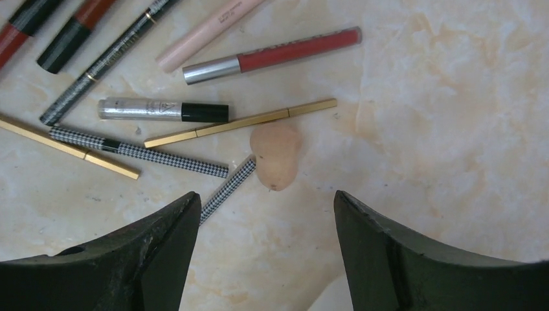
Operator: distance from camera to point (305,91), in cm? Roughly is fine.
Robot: From the lens, point (305,91) is about 22 centimeters away.
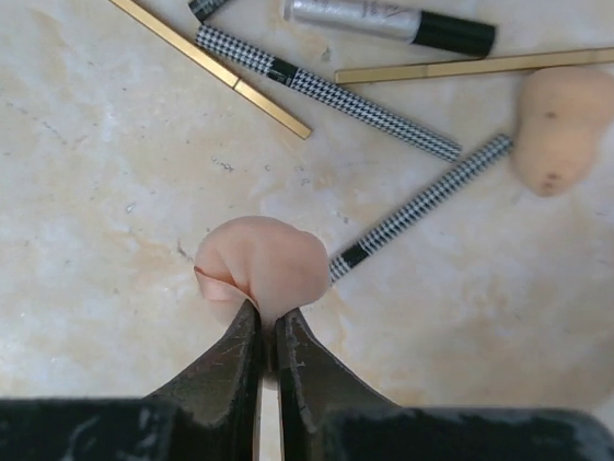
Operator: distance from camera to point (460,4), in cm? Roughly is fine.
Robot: From the lens, point (460,4) is about 21 centimeters away.
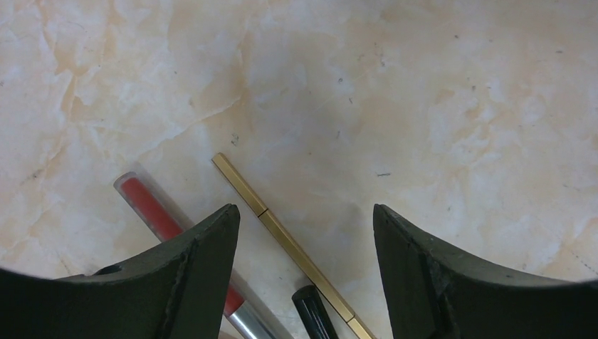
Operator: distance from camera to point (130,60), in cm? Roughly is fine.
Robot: From the lens, point (130,60) is about 17 centimeters away.
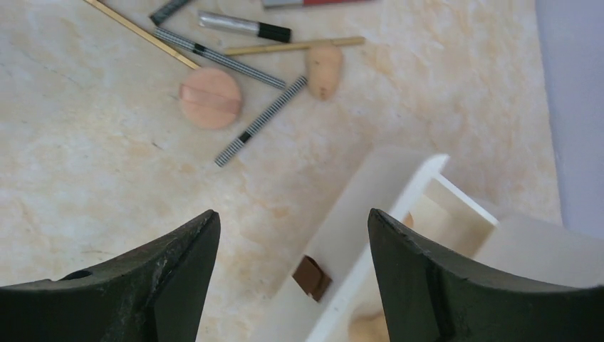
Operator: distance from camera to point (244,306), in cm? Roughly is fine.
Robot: From the lens, point (244,306) is about 37 centimeters away.
